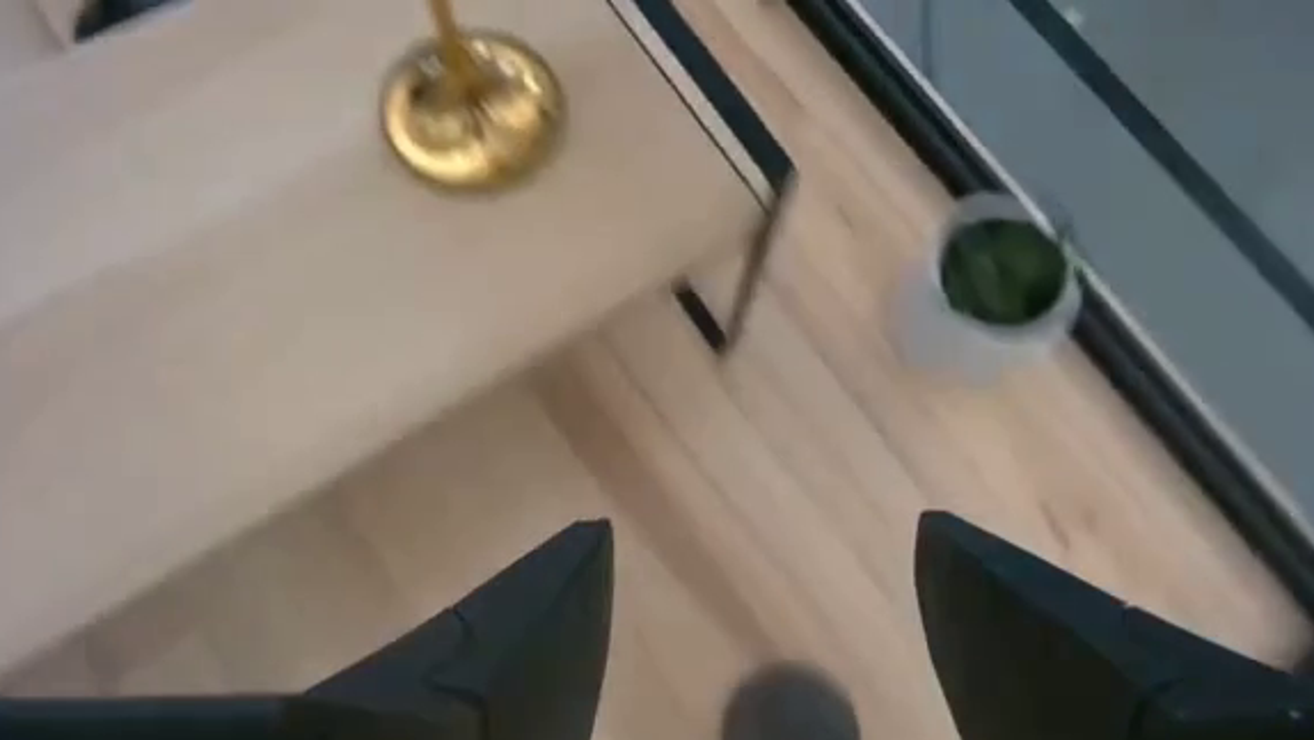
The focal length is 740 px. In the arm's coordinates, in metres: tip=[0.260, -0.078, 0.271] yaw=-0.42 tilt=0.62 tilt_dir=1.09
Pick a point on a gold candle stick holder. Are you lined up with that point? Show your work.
Gold candle stick holder: at (470, 92)
Spot straight below the gripper: (701, 593)
Error right in the image ≈ -0.090 m
Error up in the image ≈ 0.171 m
Image right, in the arm's axes = (cos(yaw), sin(yaw)) = (cos(-0.42), sin(-0.42)) = (0.913, -0.408)
Image up, in the arm's axes = (-sin(yaw), cos(yaw)) = (0.408, 0.913)
Move = error right × image right + error up × image up = -0.090 × (0.913, -0.408) + 0.171 × (0.408, 0.913) = (-0.012, 0.193) m
Target = tip + move = (0.260, -0.078) + (-0.012, 0.193) = (0.248, 0.115) m
Length of the move = √((-0.012)² + 0.193²) = 0.193 m
Lined up (within 0.02 m)? 0.193 ≥ 0.02, so no
